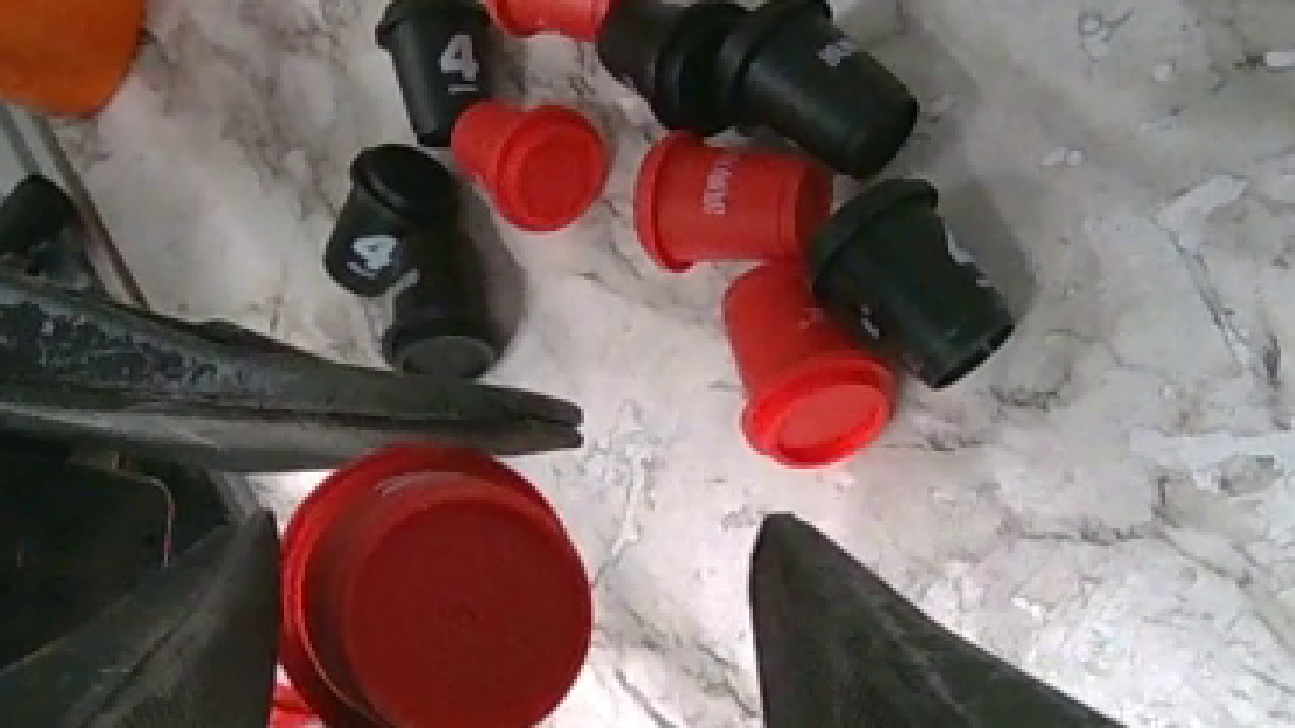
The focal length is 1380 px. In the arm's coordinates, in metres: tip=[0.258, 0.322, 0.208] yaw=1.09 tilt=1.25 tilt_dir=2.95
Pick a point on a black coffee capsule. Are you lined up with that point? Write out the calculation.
Black coffee capsule: pixel (890, 271)
Where the gripper would land if lowered vertically: (483, 558)
Error right in the image ≈ -0.027 m (measured in the arm's xy plane; from this camera angle, the point appears right of the landing spot)
Error up in the image ≈ 0.083 m
Image right, in the arm's axes = (cos(yaw), sin(yaw)) = (cos(1.09), sin(1.09)) = (0.462, 0.887)
Image up, in the arm's axes = (-sin(yaw), cos(yaw)) = (-0.887, 0.462)
Move = error right · image right + error up · image up = -0.027 · (0.462, 0.887) + 0.083 · (-0.887, 0.462) = (-0.086, 0.014) m
Target = tip + move = (0.258, 0.322) + (-0.086, 0.014) = (0.172, 0.336) m
Length of the move = √((-0.086)² + 0.014²) = 0.087 m
Lined up (within 0.02 m)? 0.087 ≥ 0.02, so no
